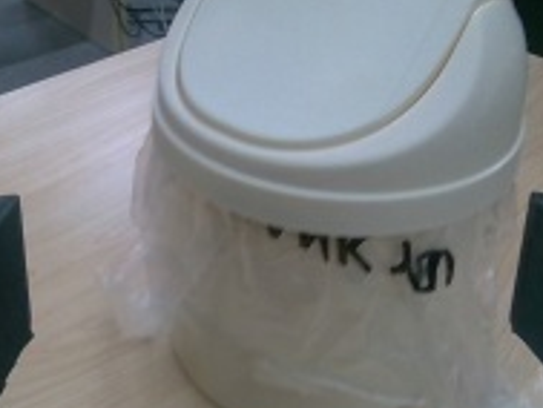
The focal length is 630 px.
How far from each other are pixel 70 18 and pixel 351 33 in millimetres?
1927

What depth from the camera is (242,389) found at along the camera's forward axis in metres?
0.255

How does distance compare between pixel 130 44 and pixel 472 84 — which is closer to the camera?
pixel 472 84

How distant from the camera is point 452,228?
20.4 centimetres

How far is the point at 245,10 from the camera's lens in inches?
8.32

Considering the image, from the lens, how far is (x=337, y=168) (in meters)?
0.182

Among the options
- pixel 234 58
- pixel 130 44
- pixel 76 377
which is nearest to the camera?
pixel 234 58

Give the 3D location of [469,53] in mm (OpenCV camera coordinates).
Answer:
(56, -44, 185)

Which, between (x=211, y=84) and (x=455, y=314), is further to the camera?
(x=455, y=314)

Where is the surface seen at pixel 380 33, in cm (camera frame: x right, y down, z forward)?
(3.2, -5.2, 19.3)

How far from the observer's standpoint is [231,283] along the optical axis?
21.4 cm

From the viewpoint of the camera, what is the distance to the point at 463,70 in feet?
0.606

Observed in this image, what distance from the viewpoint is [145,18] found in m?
1.901

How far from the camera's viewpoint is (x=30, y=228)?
0.358 m

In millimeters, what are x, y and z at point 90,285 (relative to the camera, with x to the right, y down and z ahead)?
(-98, 44, 329)

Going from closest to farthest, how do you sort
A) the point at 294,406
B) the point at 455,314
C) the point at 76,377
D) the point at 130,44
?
1. the point at 455,314
2. the point at 294,406
3. the point at 76,377
4. the point at 130,44

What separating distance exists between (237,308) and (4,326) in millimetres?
137

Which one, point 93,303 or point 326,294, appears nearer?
point 326,294

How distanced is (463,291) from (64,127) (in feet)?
1.048

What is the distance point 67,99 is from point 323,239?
1.121 feet

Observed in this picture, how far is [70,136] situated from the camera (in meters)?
0.434

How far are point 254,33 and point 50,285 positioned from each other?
0.632 feet

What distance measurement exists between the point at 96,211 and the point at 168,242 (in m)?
0.162
